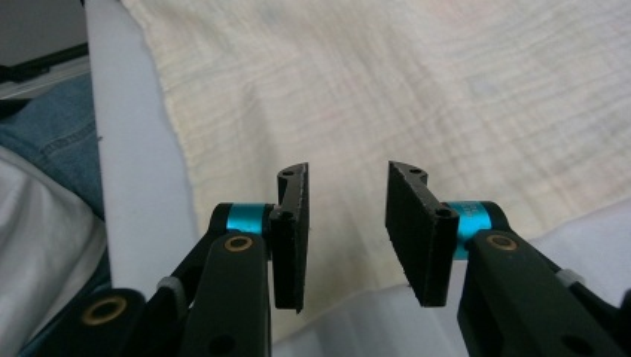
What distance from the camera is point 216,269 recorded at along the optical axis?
6.1 cm

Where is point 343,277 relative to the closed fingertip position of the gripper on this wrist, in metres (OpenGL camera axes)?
(0.002, -0.031, -0.009)

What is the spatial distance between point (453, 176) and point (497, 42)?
88 mm

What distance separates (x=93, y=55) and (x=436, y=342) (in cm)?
25.6

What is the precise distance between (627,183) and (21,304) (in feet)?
1.07

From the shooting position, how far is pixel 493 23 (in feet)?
0.58

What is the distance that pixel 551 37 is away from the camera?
167mm

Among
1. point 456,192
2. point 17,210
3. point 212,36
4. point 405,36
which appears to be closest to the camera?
point 456,192

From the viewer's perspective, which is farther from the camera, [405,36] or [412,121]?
[405,36]

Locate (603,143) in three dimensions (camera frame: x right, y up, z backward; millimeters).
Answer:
(121, 15, -135)

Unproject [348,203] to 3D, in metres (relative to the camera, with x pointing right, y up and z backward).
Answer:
(0.014, -0.011, -0.136)

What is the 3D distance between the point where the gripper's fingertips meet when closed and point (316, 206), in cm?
2.7

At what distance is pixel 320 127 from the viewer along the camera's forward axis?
0.517ft

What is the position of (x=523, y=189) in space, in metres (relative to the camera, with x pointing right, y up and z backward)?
(0.084, -0.005, -0.130)

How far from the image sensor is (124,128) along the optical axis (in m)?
0.18

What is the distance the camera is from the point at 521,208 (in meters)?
0.13

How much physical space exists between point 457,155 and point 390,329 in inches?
3.06

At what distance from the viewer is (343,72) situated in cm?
17.4

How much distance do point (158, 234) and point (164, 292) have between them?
9.0cm

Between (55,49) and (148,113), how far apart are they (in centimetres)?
160.8

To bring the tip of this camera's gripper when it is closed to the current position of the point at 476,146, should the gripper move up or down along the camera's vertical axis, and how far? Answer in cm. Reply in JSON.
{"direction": "up", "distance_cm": 2.0}

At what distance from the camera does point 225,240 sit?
7.1 centimetres

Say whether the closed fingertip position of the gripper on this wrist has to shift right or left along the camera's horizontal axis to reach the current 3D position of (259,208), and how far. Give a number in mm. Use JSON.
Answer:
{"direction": "left", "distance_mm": 23}

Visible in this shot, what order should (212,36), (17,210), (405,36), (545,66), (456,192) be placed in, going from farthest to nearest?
(17,210), (212,36), (405,36), (545,66), (456,192)

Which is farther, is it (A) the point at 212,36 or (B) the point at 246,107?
(A) the point at 212,36

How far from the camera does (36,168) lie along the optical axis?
26.9 cm
